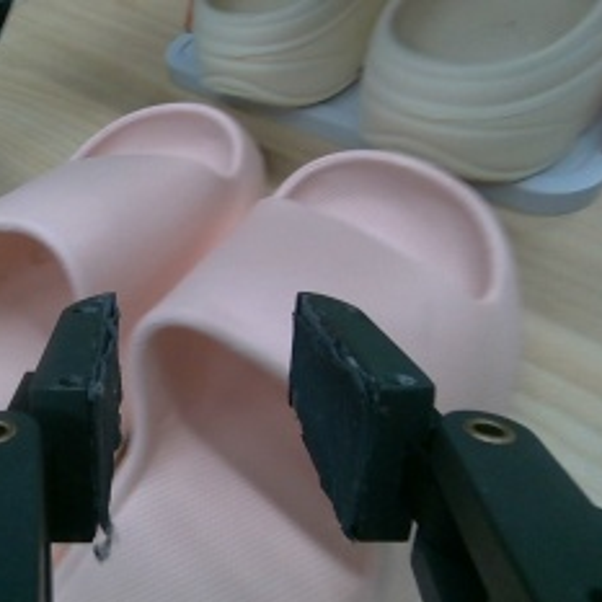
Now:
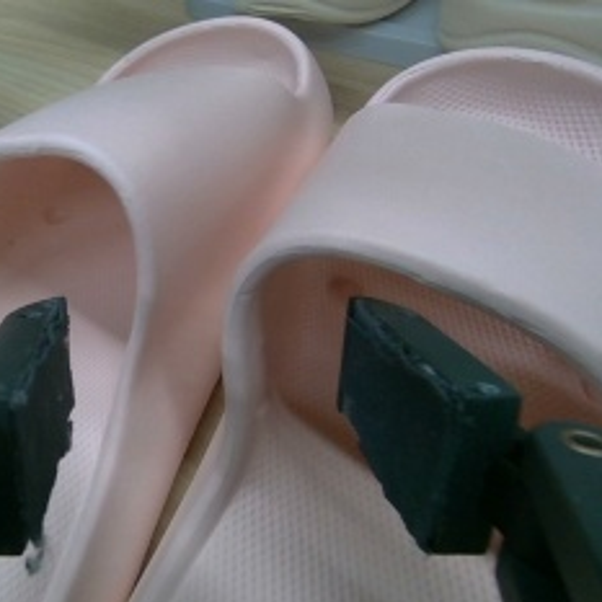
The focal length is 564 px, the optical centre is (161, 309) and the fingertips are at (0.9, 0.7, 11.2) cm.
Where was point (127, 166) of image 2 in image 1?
[72, 246]
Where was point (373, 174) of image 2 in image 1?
[243, 261]
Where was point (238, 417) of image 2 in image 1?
[143, 432]
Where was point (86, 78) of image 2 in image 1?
[78, 132]
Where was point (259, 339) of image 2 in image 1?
[157, 375]
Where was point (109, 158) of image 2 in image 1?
[60, 241]
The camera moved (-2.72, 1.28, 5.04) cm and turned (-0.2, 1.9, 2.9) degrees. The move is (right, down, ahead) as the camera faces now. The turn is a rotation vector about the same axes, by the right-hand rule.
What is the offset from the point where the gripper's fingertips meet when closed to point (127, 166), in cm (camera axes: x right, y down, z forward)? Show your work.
Same point in image 1: (72, 246)
Lens distortion: small
Corrected for the turn = (72, 246) rotated by (0.2, -1.9, -2.9) degrees = (50, 249)
Disparity in y = 249 − 166 = 83 px
Pixels from centre = 249 − 309 = -60 px
Depth = (focal length × move down − pixels from centre × move ahead) / disparity = (564 × 1.28 − (-60) × 5.04) / 83 = (721.92 − (-302.4)) / 83 = 1024.32 / 83 = 12.3 cm
Right of the camera = (x − centre x) × depth / focal length = (127 − 161) × 12.3 / 564 = -0.7 cm
Down from the camera = (y − centre y) × depth / focal length = (166 − 309) × 12.3 / 564 = -3.1 cm
From the fingertips = (right, down, depth) − fingertips = (-0.7, -3.1, 12.3) − (0.9, 0.7, 11.2) = (-1.6, -3.8, 1.1) cm
If I closed now, would that point be between the fingertips? no
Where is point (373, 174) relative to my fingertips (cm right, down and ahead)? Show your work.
Same point in image 1: (243, 261)
Lens distortion: small
Corrected for the turn = (243, 261) rotated by (0.2, -1.9, -2.9) degrees = (221, 256)
Disparity in x = 221 − 373 = -152 px
Pixels from centre = 221 − 161 = 60 px
Depth = (focal length × move right − pixels from centre × move ahead) / disparity = (564 × (-2.72) − 60 × 5.04) / (-152) = (-1534.08 − 302.4) / (-152) = -1836.48 / (-152) = 12.1 cm
Right of the camera = (x − centre x) × depth / focal length = (373 − 161) × 12.1 / 564 = 4.5 cm
Down from the camera = (y − centre y) × depth / focal length = (174 − 309) × 12.1 / 564 = -2.9 cm
From the fingertips = (right, down, depth) − fingertips = (4.5, -2.9, 12.1) − (0.9, 0.7, 11.2) = (3.6, -3.6, 0.9) cm
If I closed now, would that point be between the fingertips? no
